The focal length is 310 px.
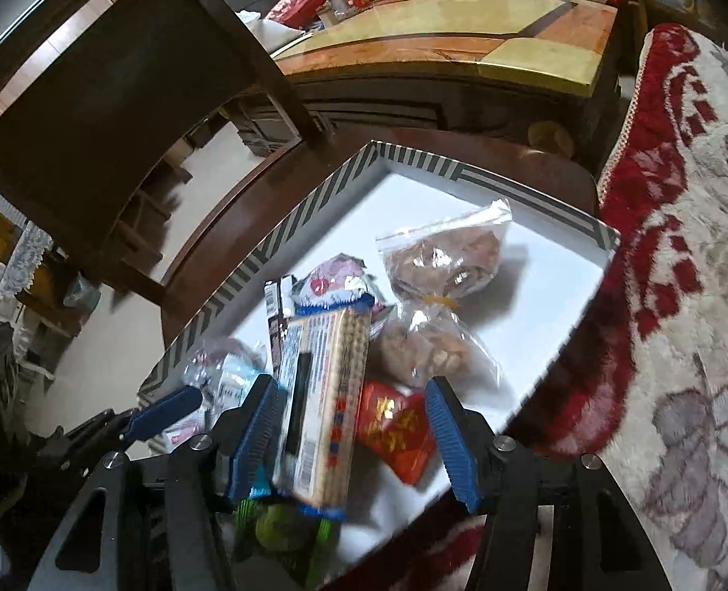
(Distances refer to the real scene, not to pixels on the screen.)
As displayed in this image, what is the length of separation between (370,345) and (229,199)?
341 millimetres

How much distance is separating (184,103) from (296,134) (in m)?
0.174

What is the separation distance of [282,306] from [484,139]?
0.792 ft

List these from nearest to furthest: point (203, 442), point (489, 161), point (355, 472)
1. point (203, 442)
2. point (355, 472)
3. point (489, 161)

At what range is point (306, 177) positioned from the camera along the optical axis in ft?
1.157

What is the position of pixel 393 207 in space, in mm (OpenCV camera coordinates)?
(26, -75, 260)

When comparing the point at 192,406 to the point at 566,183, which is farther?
the point at 566,183

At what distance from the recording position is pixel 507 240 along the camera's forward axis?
202 millimetres

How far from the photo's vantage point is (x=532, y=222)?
0.190 metres

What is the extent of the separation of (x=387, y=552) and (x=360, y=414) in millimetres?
97

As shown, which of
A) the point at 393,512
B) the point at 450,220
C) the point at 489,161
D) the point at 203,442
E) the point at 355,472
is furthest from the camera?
the point at 489,161

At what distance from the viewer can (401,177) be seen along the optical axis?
10.87 inches

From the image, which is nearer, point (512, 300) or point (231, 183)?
point (512, 300)

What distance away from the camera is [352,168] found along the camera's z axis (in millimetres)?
267

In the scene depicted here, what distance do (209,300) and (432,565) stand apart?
25.6 centimetres

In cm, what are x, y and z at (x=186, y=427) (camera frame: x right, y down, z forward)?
(-12.0, 8.9, 17.4)

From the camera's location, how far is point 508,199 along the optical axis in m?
0.195

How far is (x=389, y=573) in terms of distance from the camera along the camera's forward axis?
0.442ft

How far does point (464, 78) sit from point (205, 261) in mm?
461

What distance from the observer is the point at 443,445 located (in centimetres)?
9.2

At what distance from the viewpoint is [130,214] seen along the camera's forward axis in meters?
1.285

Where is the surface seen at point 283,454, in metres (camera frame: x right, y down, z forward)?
(-0.044, 0.088, 0.154)

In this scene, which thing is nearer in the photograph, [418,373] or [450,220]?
[418,373]
